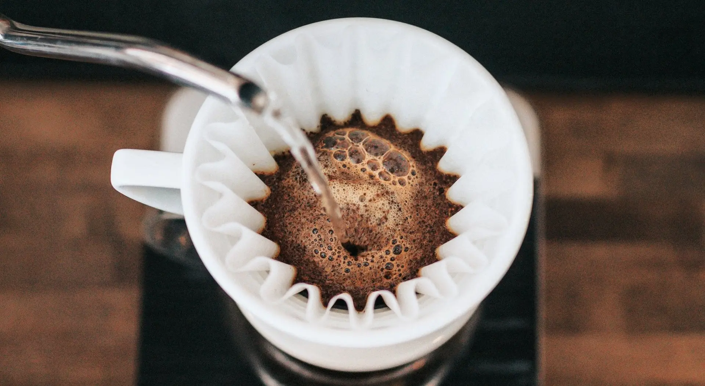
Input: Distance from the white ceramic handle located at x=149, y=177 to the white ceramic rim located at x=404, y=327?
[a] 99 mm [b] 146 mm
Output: a
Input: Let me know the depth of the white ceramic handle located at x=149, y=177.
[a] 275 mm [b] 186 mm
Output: a
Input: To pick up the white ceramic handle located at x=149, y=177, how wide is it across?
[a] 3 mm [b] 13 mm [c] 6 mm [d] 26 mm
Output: d
